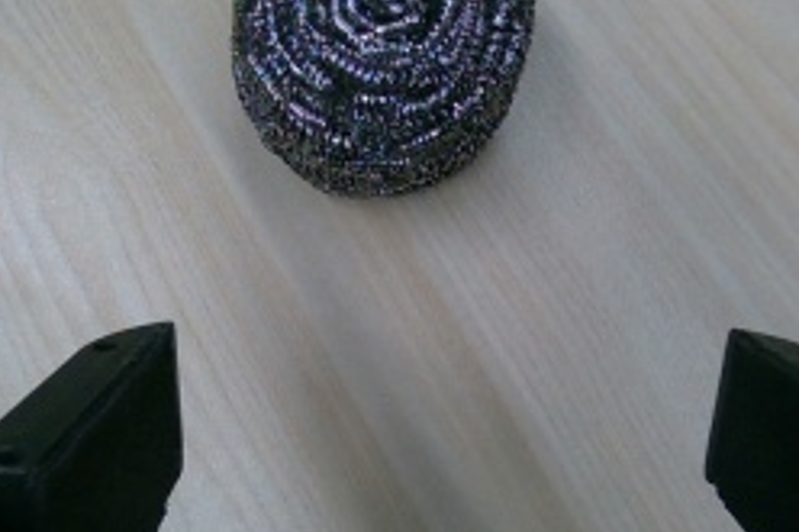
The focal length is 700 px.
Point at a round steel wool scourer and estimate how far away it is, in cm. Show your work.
Position in the image: (385, 8)
Opposite edges: (233, 59), (523, 59)
Size in pixels = 523 - 233 = 290 px
Real size ~ 5.3 cm
Distance from the camera = focal length * real size / size in pixels = 700 * 5.3 / 290 = 12.8 cm
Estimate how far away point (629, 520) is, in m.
0.148
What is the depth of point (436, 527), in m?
0.149
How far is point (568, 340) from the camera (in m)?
0.152
